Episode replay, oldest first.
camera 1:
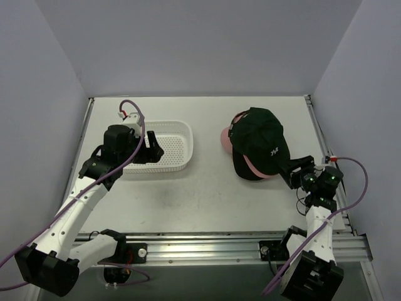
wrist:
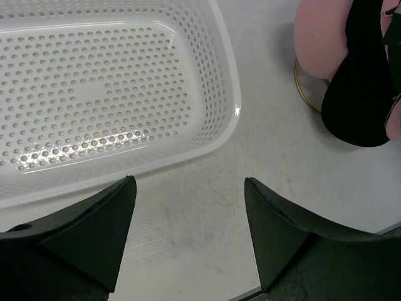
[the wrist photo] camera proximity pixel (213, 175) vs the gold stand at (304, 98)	pixel (213, 175)
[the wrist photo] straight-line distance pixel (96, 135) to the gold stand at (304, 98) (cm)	36
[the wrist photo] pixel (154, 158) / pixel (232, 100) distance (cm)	12
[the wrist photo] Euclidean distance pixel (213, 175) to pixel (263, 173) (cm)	9
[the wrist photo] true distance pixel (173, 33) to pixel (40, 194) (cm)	29
